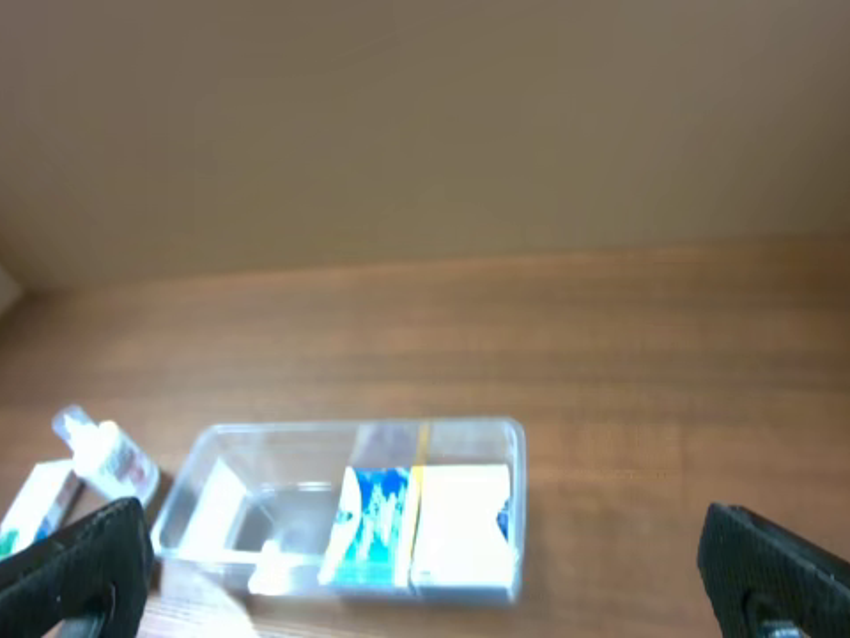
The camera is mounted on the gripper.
Input: Roughly where is the white bottle relative to the camera, in inches? Use x right, y up, z forward for the axes and give x, y, z.
Output: -13.3, -6.3, 23.5
